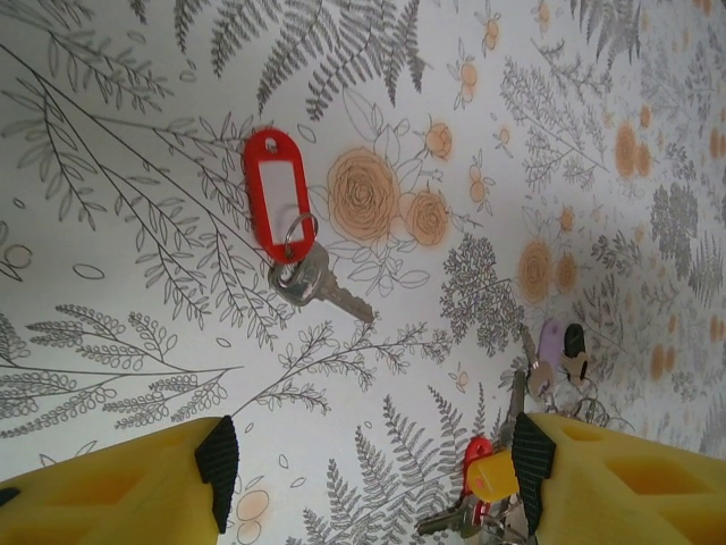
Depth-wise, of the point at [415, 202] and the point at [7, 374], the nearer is the point at [7, 374].
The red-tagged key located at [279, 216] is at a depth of 6.4 inches.
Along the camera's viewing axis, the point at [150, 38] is 5.3 inches out.
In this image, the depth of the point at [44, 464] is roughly 4.8 inches.
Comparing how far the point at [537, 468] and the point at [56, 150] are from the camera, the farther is the point at [56, 150].
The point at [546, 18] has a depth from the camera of 11.0 inches.
